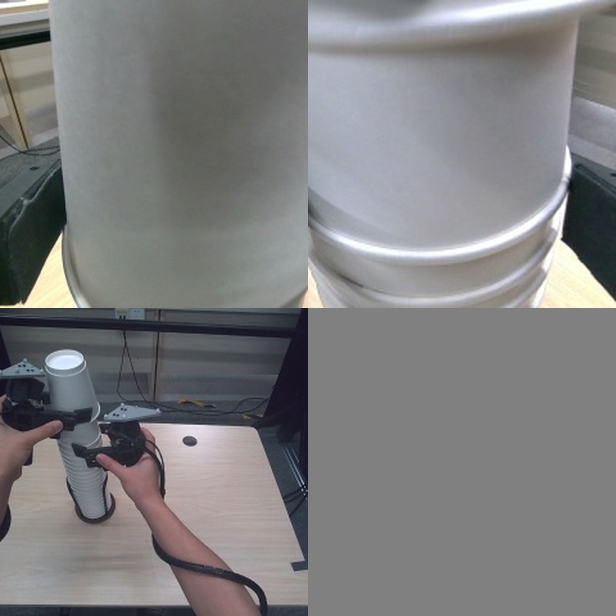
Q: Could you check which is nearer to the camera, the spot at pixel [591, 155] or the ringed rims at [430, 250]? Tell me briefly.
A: The ringed rims at [430, 250] are closer to the camera.
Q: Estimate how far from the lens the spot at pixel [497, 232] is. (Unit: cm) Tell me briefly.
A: Roughly 8 centimeters.
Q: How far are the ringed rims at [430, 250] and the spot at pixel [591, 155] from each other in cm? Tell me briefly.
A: Estimated: 167 centimeters.
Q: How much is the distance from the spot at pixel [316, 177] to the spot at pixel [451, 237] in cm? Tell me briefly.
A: About 3 centimeters, straight-line.
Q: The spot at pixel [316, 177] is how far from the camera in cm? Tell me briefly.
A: Its depth is about 7 centimeters.
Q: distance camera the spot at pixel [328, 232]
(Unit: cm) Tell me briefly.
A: Looks like 8 centimeters.
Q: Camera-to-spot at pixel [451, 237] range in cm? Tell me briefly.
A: Its depth is about 8 centimeters.
